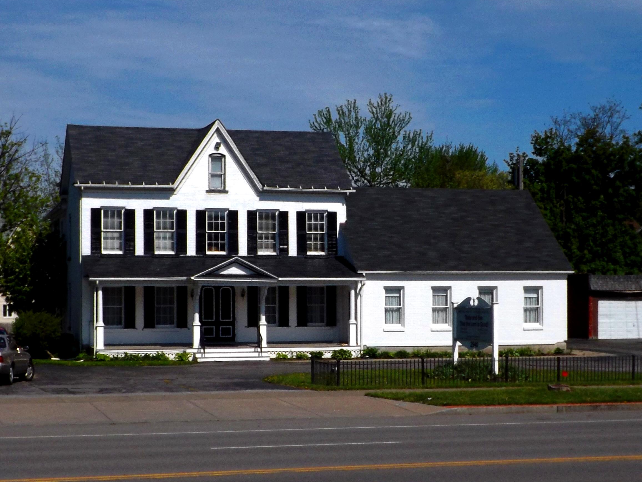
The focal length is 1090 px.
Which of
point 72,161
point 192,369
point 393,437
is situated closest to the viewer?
point 393,437

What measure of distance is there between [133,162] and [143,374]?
13.1 m

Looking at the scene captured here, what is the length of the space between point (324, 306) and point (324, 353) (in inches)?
108

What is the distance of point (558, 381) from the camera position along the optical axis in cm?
2978

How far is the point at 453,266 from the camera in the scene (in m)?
48.5

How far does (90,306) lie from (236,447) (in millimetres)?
27540

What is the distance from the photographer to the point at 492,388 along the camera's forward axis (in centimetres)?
2908

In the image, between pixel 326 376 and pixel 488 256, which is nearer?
pixel 326 376

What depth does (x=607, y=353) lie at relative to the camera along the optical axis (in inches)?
1859

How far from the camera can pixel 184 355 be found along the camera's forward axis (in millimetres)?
43294

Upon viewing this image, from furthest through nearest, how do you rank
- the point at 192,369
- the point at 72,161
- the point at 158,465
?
the point at 72,161 > the point at 192,369 > the point at 158,465

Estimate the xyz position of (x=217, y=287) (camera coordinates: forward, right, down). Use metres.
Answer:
(46.75, -4.45, 2.00)

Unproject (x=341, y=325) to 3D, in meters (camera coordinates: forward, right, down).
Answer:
(48.03, 0.91, 3.72)

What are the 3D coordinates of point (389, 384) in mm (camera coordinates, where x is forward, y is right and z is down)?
(30261, 1893, 3990)

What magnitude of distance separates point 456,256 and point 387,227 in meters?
3.49

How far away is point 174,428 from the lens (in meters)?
21.8

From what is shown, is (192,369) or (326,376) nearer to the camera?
(326,376)

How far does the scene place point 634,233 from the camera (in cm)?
6968

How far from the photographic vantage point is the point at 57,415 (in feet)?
78.4

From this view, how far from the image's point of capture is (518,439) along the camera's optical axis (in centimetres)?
1949

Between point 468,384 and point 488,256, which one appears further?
point 488,256

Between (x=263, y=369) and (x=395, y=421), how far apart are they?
1564cm

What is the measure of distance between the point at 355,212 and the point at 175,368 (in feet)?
49.3
